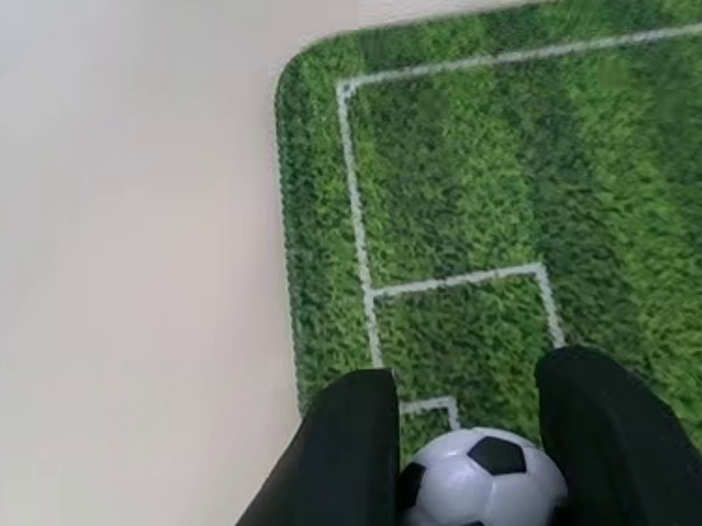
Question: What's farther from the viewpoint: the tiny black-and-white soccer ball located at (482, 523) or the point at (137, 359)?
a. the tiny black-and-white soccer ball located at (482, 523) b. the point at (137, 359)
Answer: b

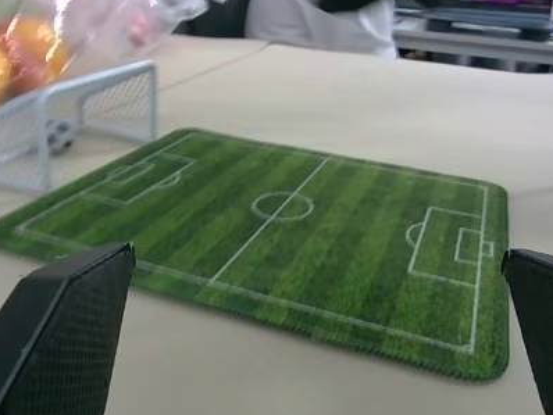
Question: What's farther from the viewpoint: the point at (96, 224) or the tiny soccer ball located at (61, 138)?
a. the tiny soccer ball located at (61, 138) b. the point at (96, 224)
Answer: a

